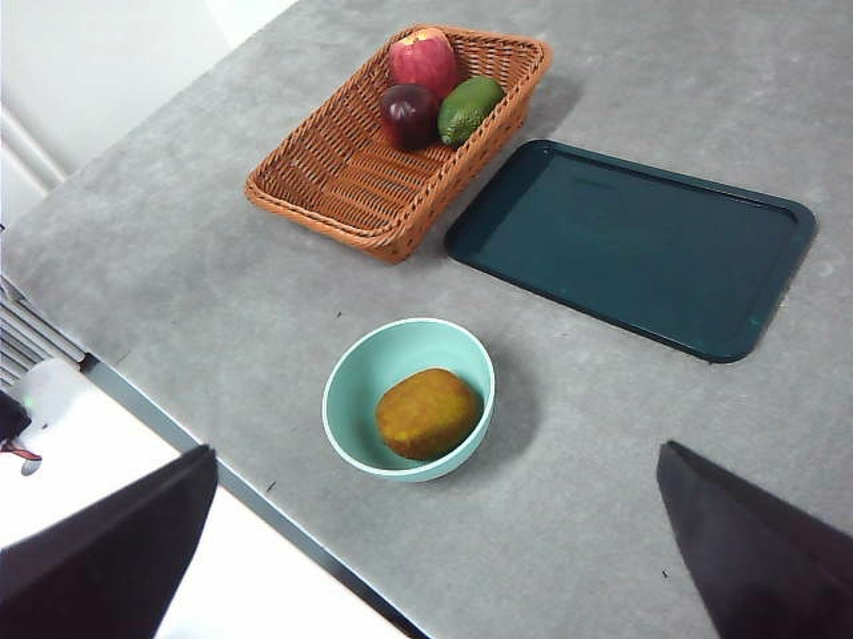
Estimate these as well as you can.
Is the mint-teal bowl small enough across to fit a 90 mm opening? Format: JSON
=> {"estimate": false}
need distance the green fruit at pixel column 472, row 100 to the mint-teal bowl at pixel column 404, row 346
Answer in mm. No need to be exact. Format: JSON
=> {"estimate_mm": 263}
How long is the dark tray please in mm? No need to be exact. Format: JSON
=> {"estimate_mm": 266}
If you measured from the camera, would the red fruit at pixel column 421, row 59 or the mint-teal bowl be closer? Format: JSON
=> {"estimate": "mint-teal bowl"}
